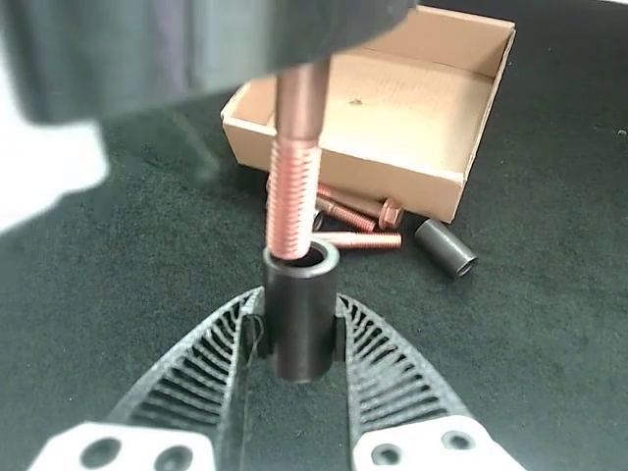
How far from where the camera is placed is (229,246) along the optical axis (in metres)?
0.280

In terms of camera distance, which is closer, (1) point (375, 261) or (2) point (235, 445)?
(2) point (235, 445)

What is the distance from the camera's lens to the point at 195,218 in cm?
29.6

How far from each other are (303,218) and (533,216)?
0.710 feet

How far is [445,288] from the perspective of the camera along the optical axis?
0.249m

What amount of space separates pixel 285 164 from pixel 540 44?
359mm

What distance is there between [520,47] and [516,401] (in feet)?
0.934

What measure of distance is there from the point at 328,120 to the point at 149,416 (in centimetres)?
27.8

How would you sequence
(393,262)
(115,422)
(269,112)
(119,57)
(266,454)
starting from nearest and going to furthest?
1. (119,57)
2. (115,422)
3. (266,454)
4. (393,262)
5. (269,112)

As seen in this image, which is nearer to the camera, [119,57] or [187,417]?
[119,57]

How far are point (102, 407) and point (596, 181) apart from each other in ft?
1.034

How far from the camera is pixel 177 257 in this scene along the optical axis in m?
0.279

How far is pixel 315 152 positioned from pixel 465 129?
0.250m

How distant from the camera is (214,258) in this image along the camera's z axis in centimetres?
27.6

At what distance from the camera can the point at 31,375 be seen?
0.798 ft

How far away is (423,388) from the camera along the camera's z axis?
0.091 m

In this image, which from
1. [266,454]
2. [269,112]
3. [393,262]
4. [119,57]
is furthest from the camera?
[269,112]

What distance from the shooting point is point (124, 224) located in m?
0.298

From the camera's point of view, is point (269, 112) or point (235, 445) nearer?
point (235, 445)

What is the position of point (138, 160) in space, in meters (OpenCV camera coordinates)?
(-0.126, -0.051, 0.331)

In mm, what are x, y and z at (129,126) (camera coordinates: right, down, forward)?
(-143, -81, 354)

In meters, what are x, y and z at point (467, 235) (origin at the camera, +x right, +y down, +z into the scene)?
(0.094, 0.004, 0.267)

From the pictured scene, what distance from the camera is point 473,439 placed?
0.077m
